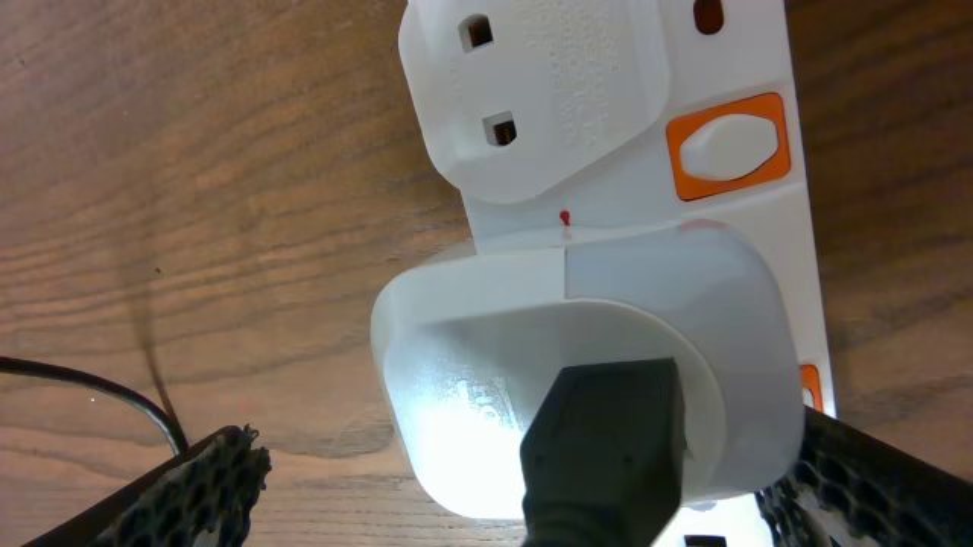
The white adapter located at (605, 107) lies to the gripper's right.
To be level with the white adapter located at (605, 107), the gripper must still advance 0.021 m.
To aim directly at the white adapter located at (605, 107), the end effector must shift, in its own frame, up.
